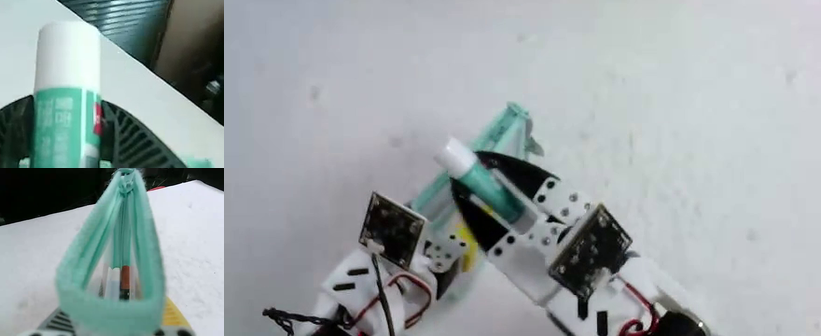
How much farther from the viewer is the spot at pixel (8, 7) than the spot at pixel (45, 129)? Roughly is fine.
50 cm
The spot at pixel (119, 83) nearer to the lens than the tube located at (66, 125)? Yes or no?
no
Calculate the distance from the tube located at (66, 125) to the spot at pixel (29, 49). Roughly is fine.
45 cm
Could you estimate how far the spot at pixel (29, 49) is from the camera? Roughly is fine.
55 cm
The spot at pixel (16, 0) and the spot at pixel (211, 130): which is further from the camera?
the spot at pixel (16, 0)
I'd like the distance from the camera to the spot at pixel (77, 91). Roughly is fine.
13 cm
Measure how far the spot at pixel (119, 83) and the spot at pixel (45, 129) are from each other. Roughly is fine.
43 cm
